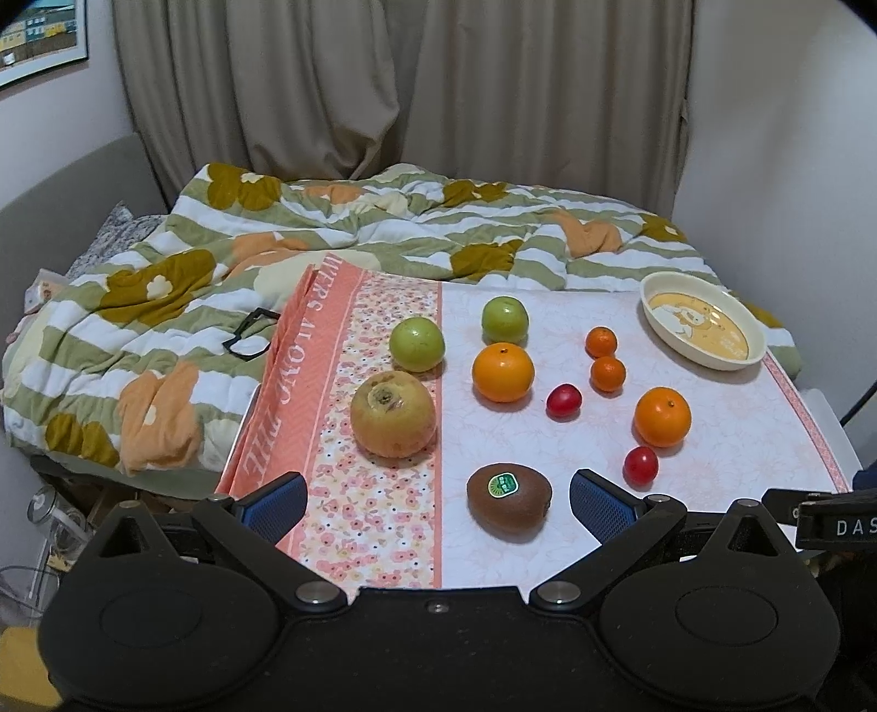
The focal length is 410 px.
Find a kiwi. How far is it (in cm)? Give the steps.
Position in the image: (510, 498)
Edges: (467, 493), (549, 504)
Apparent size = sqrt((549 - 467)**2 + (504 - 493)**2) = 83 px
Actual size ~ 6.0 cm
Distance = focal length * actual size / apparent size = 410 * 6.0 / 83 = 29.6 cm
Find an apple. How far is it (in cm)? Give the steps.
Position in the image: (391, 409)
Edges: (384, 372), (401, 457)
Apparent size = sqrt((401 - 384)**2 + (457 - 372)**2) = 87 px
Actual size ~ 6.9 cm
Distance = focal length * actual size / apparent size = 410 * 6.9 / 87 = 32.5 cm
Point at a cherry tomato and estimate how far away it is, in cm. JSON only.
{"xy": [641, 463], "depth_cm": 30.9}
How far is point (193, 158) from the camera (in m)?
1.235
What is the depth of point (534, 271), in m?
0.827
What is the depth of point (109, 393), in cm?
63.6
